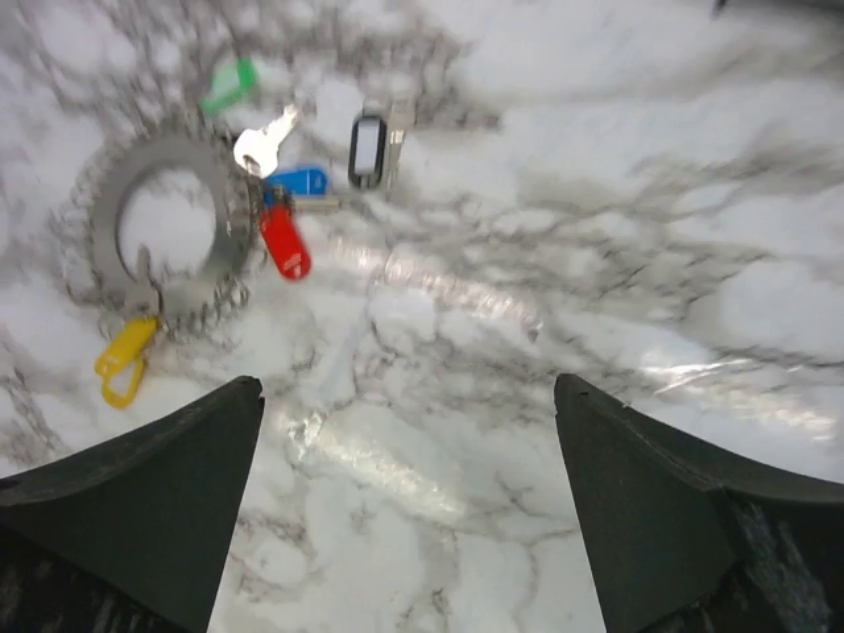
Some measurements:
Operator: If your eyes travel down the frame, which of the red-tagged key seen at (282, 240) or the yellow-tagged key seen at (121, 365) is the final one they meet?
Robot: The yellow-tagged key.
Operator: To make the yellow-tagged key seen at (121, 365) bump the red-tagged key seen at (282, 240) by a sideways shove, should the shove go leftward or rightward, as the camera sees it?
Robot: Rightward.
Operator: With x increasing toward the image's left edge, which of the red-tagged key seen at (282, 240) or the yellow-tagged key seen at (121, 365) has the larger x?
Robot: The yellow-tagged key.
